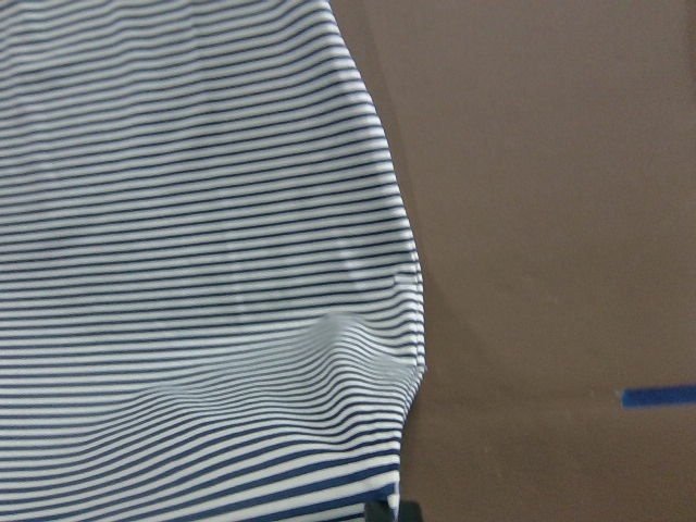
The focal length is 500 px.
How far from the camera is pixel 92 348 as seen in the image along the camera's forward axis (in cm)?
30.8

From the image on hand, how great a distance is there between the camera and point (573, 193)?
0.27 m

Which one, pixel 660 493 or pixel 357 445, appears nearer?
pixel 357 445

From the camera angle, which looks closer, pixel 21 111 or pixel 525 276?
pixel 525 276

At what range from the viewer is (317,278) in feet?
0.92

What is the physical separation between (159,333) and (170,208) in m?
0.07

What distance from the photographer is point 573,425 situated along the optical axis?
0.900 ft

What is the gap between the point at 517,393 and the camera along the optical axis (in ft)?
0.91

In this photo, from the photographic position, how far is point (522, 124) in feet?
0.89

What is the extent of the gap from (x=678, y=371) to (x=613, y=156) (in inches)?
4.66

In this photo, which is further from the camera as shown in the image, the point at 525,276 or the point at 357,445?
the point at 525,276

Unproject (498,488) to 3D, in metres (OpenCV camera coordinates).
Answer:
(0.084, 0.129, 0.283)

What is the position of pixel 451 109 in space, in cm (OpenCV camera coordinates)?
(5.6, -8.2, 27.5)

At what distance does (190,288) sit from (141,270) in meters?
0.04

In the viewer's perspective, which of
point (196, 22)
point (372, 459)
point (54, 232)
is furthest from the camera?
point (54, 232)

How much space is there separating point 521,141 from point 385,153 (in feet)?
0.24

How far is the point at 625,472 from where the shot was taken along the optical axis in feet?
0.89

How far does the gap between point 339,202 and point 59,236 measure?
182 mm

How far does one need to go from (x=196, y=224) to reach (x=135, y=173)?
5.2cm

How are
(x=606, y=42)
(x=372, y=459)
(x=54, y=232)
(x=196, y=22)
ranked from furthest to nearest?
(x=54, y=232)
(x=196, y=22)
(x=606, y=42)
(x=372, y=459)

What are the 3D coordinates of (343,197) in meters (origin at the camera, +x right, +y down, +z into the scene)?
(-0.004, -0.035, 0.281)

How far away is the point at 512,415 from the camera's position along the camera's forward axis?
0.917 feet

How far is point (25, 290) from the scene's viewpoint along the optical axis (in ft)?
1.06
